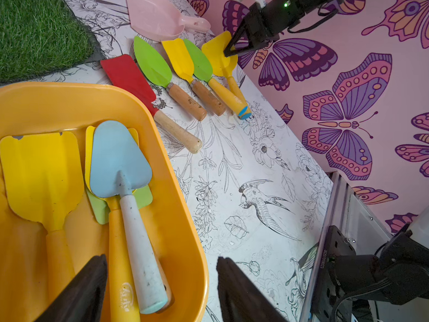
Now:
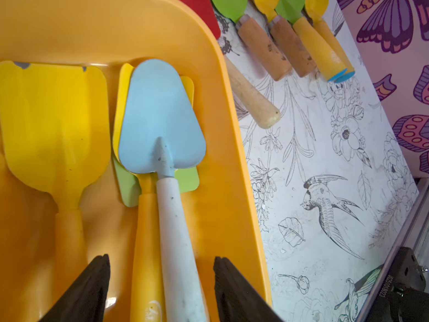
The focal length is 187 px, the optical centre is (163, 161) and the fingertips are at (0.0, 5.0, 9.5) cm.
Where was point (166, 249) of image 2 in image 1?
[129, 242]
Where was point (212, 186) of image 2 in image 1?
[161, 199]
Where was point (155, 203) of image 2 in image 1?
[120, 215]
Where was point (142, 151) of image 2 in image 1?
[107, 182]
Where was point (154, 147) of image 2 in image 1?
[116, 178]
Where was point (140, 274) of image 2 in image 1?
[114, 266]
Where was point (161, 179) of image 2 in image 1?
[122, 197]
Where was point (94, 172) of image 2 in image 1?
[73, 202]
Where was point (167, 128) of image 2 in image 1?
[124, 163]
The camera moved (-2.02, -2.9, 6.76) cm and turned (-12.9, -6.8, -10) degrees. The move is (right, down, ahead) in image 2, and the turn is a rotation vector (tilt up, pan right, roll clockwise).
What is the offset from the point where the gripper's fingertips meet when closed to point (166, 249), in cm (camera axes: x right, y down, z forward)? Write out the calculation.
In image 1: (129, 242)
Lens distortion: small
Without the rotation = (129, 242) rotated by (12.9, 6.8, 10) degrees = (144, 190)
Shift in y = 190 - 249 = -59 px
Pixels from centre = 190 - 161 = 29 px
Depth = (focal length × move down - pixels from centre × move ahead) / shift = (187 × (-2.9) - 29 × 6.76) / (-59) = (-542.3 - 196.04) / (-59) = -738.34 / (-59) = 12.5 cm
Right of the camera ≈ 0.2 cm
Down from the camera ≈ 5.5 cm
From the fingertips = (right, down, depth) - fingertips = (0.2, 5.5, 12.5) - (0.0, 5.0, 9.5) = (0.2, 0.5, 3.0) cm
Between the fingers? no
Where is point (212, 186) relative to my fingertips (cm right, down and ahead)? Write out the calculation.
In image 1: (161, 199)
Lens distortion: small
Without the rotation = (161, 199) rotated by (12.9, 6.8, 10) degrees = (180, 158)
Shift in x = 180 - 212 = -32 px
Pixels from centre = 180 - 163 = 17 px
Depth = (focal length × move right - pixels from centre × move ahead) / shift = (187 × (-2.02) - 17 × 6.76) / (-32) = (-377.74 - 114.92) / (-32) = -492.66 / (-32) = 15.4 cm
Right of the camera ≈ 4.1 cm
Down from the camera ≈ 1.9 cm
From the fingertips = (right, down, depth) - fingertips = (4.1, 1.9, 15.4) - (0.0, 5.0, 9.5) = (4.1, -3.1, 5.9) cm
Between the fingers? no
